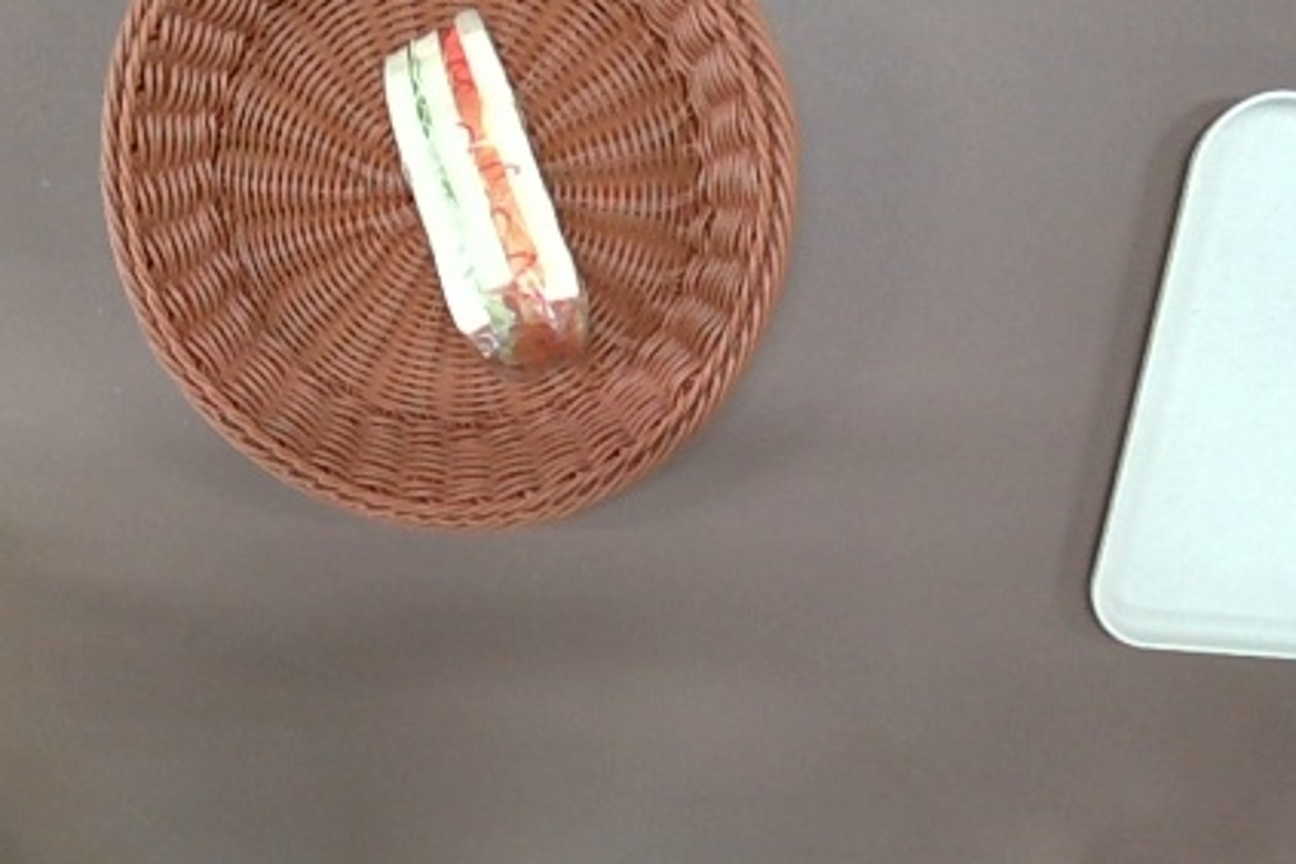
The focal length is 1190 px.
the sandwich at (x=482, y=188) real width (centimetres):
4.9
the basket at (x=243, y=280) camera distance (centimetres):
55.9
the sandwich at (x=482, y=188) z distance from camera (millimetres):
460
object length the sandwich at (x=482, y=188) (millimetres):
144
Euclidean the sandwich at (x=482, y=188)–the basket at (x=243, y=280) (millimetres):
156
